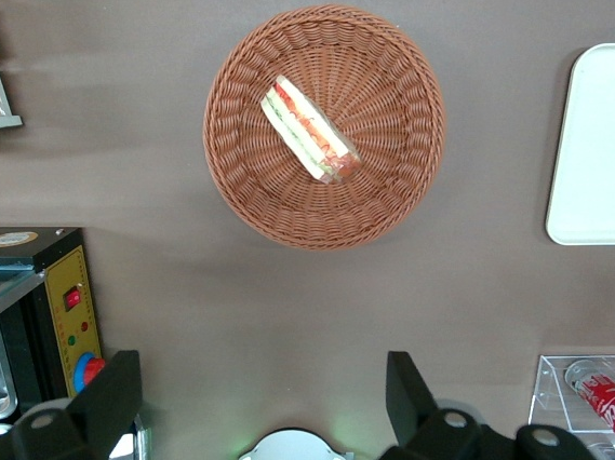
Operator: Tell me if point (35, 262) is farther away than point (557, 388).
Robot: no
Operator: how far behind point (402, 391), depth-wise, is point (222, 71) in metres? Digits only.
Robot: 0.359
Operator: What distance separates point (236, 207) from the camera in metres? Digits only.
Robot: 0.541
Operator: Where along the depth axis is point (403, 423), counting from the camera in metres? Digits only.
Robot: 0.125
